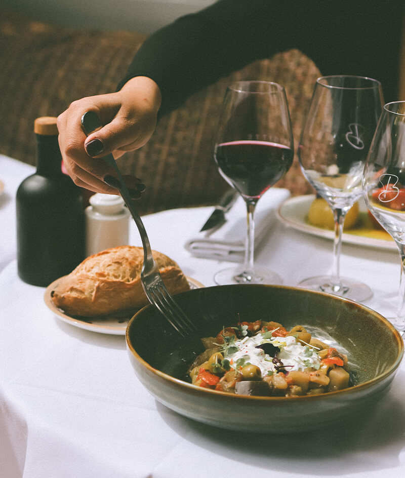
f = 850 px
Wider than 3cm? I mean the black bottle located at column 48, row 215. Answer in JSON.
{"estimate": true}
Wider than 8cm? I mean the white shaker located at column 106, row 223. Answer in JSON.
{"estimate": false}
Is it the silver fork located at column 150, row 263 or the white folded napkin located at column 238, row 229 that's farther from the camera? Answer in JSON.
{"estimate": "white folded napkin"}
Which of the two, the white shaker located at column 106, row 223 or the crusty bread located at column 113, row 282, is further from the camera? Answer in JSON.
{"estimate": "white shaker"}
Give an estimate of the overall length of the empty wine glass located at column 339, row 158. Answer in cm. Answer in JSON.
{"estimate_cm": 20.9}
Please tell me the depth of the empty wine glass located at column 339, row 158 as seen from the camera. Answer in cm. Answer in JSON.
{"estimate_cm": 81.2}
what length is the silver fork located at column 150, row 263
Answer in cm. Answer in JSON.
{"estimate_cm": 20.8}
